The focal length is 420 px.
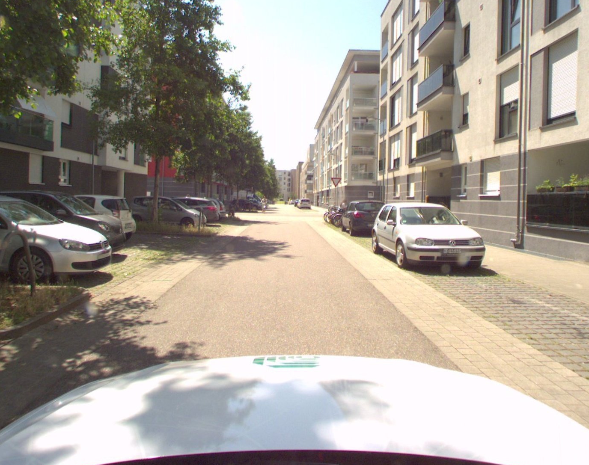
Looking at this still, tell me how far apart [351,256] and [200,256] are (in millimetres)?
3963

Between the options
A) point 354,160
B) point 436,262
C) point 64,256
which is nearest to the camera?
point 64,256

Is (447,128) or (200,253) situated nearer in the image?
(200,253)

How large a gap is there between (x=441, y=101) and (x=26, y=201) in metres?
17.6

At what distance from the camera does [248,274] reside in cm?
818

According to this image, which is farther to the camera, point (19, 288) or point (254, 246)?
point (254, 246)

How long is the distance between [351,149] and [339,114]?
32.8 ft

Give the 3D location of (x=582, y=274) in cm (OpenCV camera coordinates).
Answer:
(565, 78, 848)

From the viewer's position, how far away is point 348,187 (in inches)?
1931

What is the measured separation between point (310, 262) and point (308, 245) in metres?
3.68

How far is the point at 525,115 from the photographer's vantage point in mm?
12767

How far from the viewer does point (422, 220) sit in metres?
11.0

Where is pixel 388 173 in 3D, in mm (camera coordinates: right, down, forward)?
(6562, -4199, 29211)

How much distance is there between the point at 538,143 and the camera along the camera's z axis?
39.8 feet

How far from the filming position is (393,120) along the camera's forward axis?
1140 inches

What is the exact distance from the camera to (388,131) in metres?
29.2

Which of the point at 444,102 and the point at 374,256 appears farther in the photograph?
the point at 444,102

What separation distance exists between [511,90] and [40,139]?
18118mm

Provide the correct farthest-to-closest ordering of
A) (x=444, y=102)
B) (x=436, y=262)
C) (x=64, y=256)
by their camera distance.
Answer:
(x=444, y=102)
(x=436, y=262)
(x=64, y=256)

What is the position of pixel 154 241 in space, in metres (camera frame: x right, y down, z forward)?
(-4.76, 0.27, 13.92)

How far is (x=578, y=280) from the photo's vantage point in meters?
7.89

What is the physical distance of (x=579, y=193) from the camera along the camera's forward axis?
10.6 meters

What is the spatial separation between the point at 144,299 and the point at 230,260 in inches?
161
